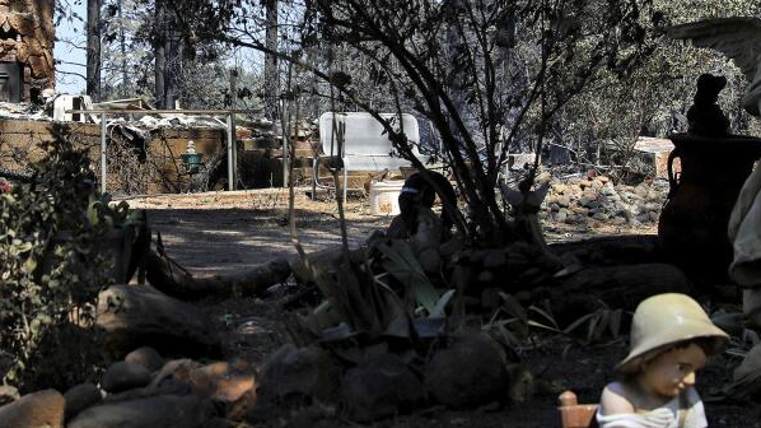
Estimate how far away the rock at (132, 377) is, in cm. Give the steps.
Opposite edges: (101, 381), (159, 368)
Real span ≈ 27.3 cm
Apparent span = √((159 - 101)² + (381 - 368)²) = 59 px
Focal length ≈ 1290 px
Depth = focal length × real span / apparent span = 1290 × 27.3 / 59 = 596.9 cm
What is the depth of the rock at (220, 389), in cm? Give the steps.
Opposite edges: (191, 389), (257, 389)
Real span ≈ 29.8 cm
Apparent span = 257 - 191 = 66 px
Depth = focal length × real span / apparent span = 1290 × 29.8 / 66 = 582.5 cm
